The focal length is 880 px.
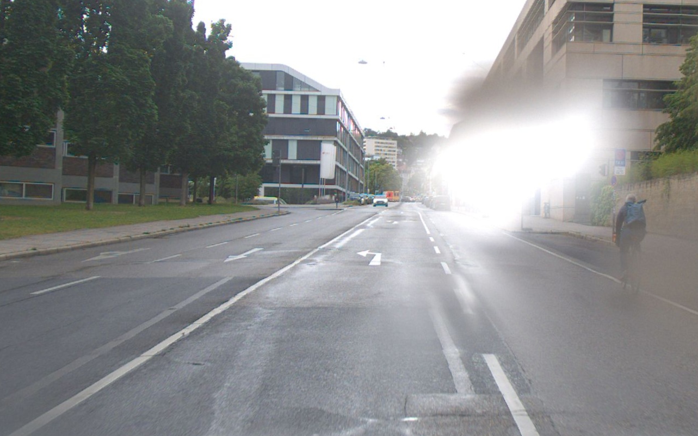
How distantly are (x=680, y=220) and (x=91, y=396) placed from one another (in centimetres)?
2916

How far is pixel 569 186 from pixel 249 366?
155ft

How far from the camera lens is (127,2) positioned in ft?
161

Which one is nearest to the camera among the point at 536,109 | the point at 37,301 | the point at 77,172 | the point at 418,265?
the point at 37,301

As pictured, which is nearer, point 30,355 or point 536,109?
point 30,355

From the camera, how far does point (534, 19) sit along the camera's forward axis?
68.6 m

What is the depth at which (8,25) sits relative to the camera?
35.6 metres

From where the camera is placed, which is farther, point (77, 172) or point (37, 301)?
point (77, 172)

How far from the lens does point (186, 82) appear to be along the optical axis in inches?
2286

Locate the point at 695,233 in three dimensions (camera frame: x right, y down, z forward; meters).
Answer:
(12.21, 0.53, 30.13)

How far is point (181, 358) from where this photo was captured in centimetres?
834

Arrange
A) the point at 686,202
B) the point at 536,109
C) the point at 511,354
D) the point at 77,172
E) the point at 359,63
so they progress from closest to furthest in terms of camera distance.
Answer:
the point at 511,354, the point at 686,202, the point at 359,63, the point at 77,172, the point at 536,109

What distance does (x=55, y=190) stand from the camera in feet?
168

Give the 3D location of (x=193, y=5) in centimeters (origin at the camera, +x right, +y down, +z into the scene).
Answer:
(-993, -1303, 5702)

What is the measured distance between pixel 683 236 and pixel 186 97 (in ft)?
110

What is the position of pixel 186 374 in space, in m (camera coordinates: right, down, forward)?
(-1.37, 1.27, 7.63)

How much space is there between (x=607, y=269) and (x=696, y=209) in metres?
12.7

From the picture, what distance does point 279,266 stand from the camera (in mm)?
18062

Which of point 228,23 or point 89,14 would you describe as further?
point 228,23

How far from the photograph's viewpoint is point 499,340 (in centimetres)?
923

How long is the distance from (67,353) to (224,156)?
64159 mm

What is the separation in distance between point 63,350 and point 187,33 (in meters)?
59.0

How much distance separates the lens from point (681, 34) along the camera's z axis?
52.8 metres
